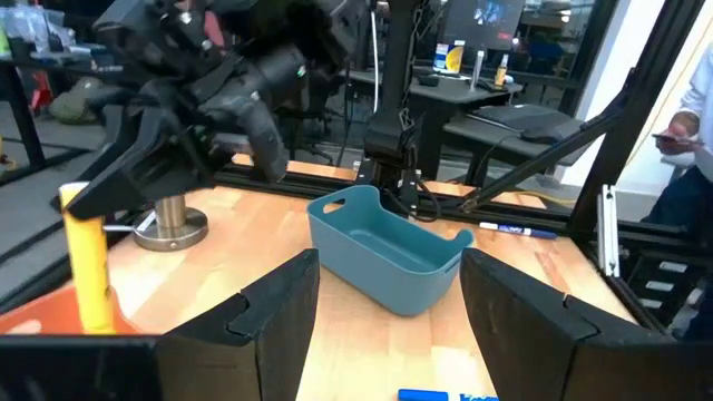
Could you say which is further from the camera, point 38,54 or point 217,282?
point 38,54

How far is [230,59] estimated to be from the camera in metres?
0.252

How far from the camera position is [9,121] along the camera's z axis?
297.7 cm

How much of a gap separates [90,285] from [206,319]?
21.4 centimetres

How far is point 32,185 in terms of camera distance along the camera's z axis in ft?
7.319

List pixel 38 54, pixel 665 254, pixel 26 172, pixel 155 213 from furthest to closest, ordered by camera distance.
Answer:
pixel 26 172 > pixel 38 54 > pixel 665 254 > pixel 155 213

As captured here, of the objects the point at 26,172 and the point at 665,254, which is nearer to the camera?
the point at 665,254

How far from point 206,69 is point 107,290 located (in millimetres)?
158

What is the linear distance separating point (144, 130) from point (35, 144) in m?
3.060

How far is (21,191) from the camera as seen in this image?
2.162 meters

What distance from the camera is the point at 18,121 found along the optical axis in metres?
2.347

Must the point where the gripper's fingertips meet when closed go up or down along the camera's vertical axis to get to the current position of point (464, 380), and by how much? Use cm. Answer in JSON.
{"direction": "down", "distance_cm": 16.1}

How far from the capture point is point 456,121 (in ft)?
3.630

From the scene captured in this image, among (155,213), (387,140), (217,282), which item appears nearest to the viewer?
(217,282)

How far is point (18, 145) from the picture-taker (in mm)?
2681

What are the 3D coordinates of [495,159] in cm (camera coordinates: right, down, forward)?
(38.0, -12.4, 101.0)

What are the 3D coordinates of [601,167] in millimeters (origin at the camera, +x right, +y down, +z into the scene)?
(412, -62, 611)

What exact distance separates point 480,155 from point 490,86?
0.417 metres

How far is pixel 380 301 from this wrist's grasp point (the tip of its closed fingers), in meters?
0.352

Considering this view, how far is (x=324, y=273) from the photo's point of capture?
0.496 meters

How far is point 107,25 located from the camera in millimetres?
205

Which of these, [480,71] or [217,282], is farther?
[480,71]

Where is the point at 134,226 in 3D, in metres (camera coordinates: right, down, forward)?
(-0.319, 0.032, 0.506)

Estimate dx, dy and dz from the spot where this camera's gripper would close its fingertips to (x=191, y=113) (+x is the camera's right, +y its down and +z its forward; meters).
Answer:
(-0.119, -0.078, 0.122)

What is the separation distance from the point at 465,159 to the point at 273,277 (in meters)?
1.115

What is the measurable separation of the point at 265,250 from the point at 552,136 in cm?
90.1

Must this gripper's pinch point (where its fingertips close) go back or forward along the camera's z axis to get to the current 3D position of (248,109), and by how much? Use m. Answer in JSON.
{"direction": "forward", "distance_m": 0.096}
